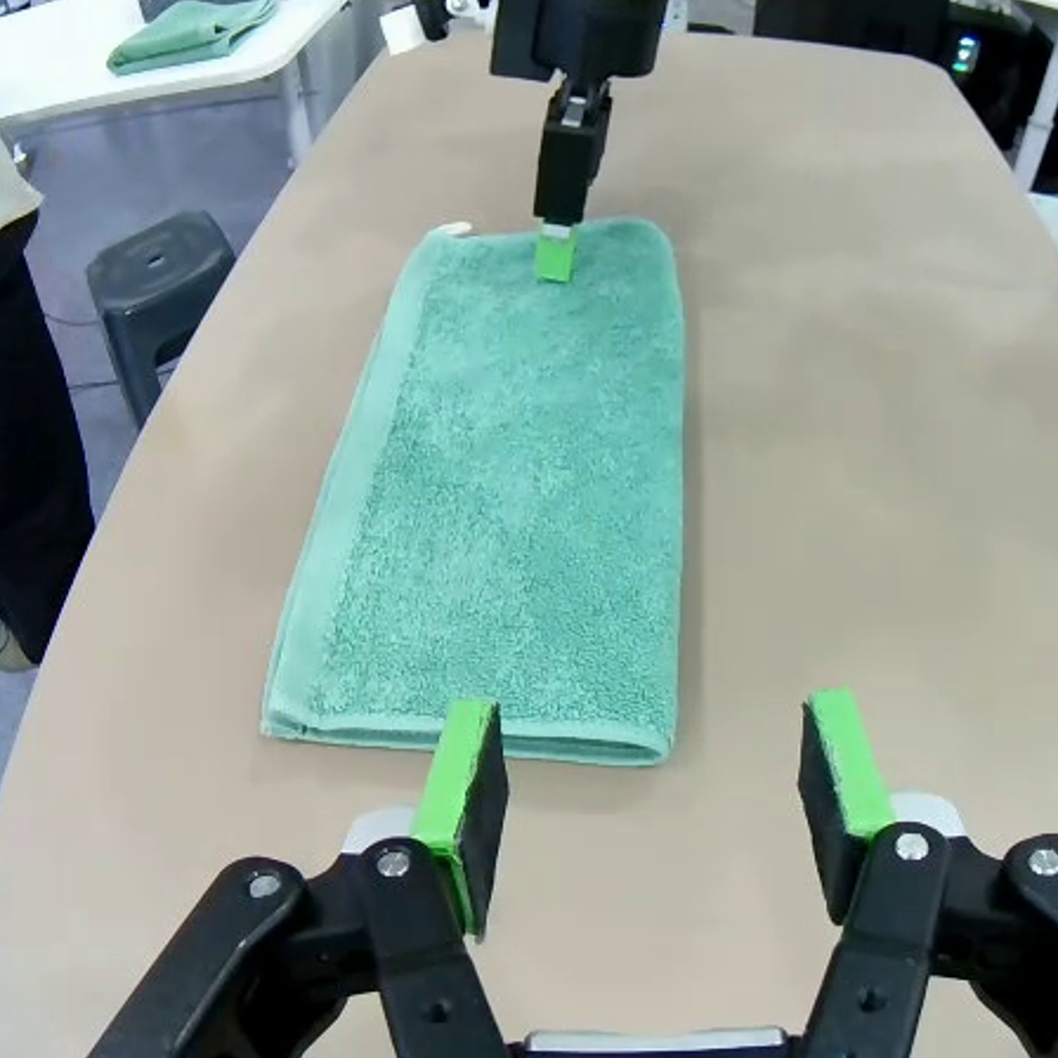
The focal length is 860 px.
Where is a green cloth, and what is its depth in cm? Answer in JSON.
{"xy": [494, 541], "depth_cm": 39.0}
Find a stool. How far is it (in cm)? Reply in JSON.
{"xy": [152, 282], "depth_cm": 126.2}
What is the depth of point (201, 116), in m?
2.545
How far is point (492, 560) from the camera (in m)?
0.384
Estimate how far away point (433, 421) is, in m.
0.435
